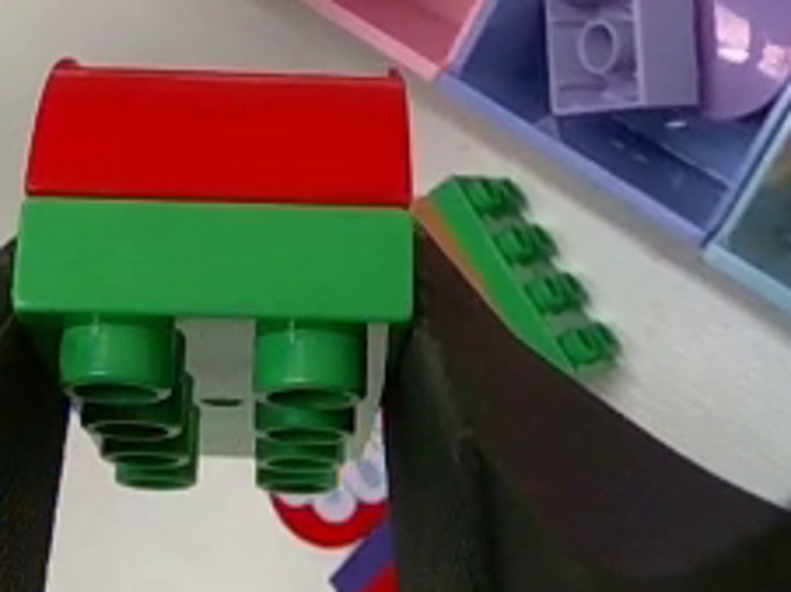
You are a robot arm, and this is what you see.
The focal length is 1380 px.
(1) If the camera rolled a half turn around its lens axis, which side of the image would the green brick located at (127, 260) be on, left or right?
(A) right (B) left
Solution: (A) right
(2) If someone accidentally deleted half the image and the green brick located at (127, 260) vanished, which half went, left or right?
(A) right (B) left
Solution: (B) left
